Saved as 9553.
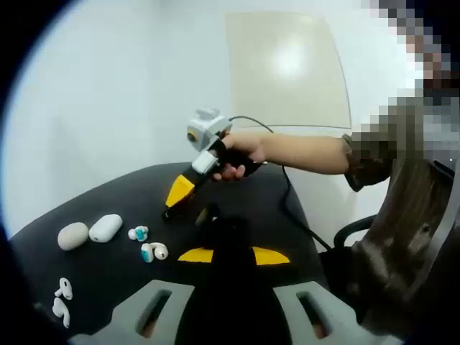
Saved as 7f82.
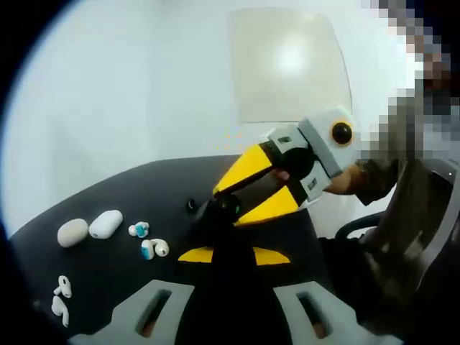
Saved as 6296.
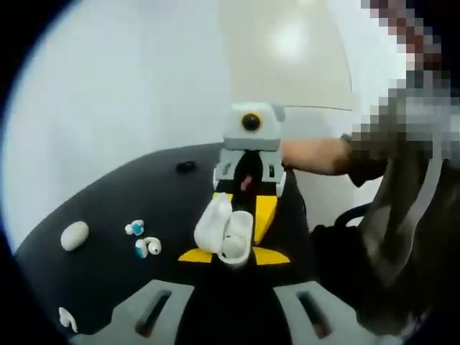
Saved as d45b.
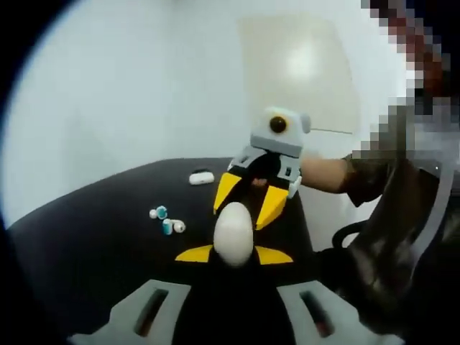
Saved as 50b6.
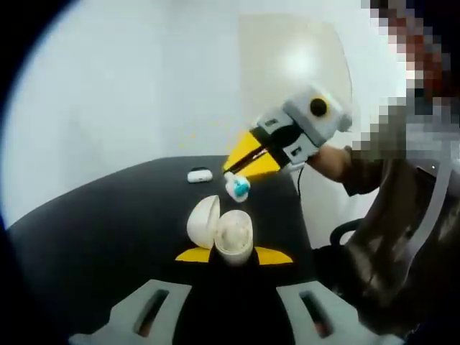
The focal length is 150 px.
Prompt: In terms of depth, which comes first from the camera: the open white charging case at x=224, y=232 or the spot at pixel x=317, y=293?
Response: the spot at pixel x=317, y=293

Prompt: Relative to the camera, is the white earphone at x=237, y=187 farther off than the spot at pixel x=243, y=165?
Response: no

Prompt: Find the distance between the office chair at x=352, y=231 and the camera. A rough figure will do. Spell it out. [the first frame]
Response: thirty-three centimetres

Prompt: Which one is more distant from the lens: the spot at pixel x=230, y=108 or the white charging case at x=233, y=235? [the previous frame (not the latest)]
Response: the spot at pixel x=230, y=108

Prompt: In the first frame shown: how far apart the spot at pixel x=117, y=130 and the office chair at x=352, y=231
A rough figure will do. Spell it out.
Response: ninety-nine centimetres

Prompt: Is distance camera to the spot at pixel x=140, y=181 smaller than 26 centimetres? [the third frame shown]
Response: no

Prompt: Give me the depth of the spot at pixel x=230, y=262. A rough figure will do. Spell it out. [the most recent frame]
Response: ten centimetres

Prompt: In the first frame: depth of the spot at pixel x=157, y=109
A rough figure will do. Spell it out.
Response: seventy-one centimetres

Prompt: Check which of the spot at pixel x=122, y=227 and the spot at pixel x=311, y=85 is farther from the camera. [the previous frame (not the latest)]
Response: the spot at pixel x=311, y=85

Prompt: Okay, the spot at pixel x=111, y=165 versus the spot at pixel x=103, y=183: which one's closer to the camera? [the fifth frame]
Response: the spot at pixel x=103, y=183

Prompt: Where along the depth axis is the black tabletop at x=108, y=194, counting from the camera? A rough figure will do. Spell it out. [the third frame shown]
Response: twenty-eight centimetres

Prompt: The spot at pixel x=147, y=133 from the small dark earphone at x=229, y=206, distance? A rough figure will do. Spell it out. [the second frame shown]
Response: eighty-five centimetres

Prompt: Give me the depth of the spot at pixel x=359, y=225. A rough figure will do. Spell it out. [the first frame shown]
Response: thirty-three centimetres

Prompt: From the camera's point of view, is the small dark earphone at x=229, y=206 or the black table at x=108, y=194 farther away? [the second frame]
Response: the black table

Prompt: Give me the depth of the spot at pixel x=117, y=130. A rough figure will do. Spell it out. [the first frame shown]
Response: fifty-three centimetres

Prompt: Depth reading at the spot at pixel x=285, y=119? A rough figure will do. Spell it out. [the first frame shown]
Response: sixty-seven centimetres

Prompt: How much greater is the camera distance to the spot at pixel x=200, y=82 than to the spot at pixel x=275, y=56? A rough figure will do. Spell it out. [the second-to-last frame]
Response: thirteen centimetres

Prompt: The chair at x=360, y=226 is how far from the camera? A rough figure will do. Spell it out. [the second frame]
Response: thirty-one centimetres

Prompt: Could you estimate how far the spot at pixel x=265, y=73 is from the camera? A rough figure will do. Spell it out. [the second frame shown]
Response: sixty centimetres

